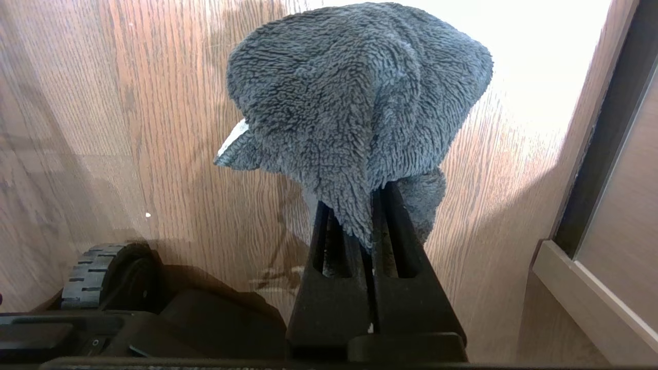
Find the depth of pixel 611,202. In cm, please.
around 50.0 centimeters
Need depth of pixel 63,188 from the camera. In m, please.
around 0.511 meters
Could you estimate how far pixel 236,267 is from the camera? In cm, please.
around 57.2 centimeters
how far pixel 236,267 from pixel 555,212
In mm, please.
around 561 millimeters
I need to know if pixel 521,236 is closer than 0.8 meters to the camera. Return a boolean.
true
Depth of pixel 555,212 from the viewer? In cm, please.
around 57.3 centimeters
